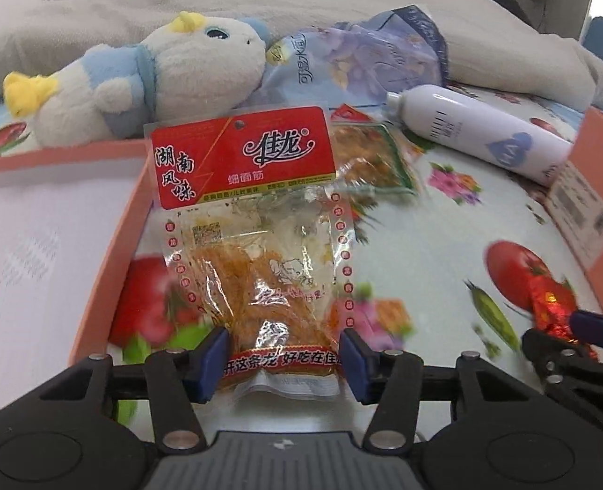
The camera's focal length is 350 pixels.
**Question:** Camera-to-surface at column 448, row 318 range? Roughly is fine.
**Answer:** roughly 0.19 m

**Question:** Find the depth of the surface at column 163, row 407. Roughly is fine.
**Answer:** roughly 0.07 m

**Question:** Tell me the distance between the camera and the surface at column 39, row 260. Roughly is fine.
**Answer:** roughly 0.19 m

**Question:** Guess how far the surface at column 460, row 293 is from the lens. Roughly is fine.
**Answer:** roughly 0.21 m

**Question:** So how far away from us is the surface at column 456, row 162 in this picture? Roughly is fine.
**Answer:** roughly 0.32 m

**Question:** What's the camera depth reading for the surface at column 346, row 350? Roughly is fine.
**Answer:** roughly 0.12 m

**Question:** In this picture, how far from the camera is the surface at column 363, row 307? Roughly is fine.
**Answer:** roughly 0.19 m

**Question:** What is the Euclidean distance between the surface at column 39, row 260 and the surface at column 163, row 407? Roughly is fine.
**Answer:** roughly 0.19 m

